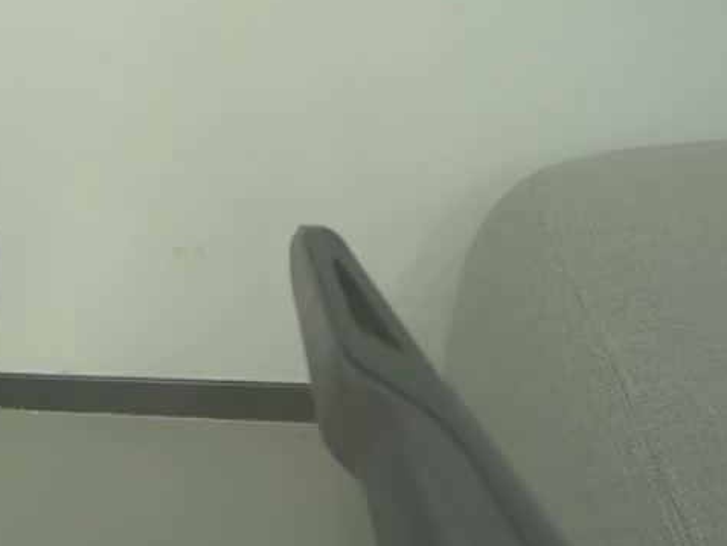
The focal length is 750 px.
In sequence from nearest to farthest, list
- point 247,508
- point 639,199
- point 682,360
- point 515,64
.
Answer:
point 682,360 < point 639,199 < point 515,64 < point 247,508

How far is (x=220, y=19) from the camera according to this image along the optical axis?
0.585 meters

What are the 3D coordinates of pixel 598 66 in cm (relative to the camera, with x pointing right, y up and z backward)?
(17.5, 15.9, -61.7)

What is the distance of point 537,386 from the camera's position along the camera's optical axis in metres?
0.443

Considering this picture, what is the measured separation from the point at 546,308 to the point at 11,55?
471 millimetres

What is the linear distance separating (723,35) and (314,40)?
0.296 meters

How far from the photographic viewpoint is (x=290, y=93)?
0.621 m

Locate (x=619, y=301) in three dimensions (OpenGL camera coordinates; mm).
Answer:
(130, -14, -432)

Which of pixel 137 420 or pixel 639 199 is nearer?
pixel 639 199

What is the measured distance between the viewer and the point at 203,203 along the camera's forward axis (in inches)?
26.63

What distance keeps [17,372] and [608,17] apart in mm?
671

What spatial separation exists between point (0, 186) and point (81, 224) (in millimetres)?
87

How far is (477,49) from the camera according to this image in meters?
0.607

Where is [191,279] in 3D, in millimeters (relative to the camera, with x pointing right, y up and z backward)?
(-167, -7, -723)

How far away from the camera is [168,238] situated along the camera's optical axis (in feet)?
2.284

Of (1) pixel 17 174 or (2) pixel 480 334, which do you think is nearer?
(2) pixel 480 334

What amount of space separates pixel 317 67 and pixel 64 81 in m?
0.220

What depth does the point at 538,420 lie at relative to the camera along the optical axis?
42.9 centimetres

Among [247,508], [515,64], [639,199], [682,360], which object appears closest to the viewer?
[682,360]

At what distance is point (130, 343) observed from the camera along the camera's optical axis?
767 millimetres

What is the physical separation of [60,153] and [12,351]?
26.2 cm

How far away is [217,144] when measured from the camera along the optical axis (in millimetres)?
644

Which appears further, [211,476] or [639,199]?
[211,476]
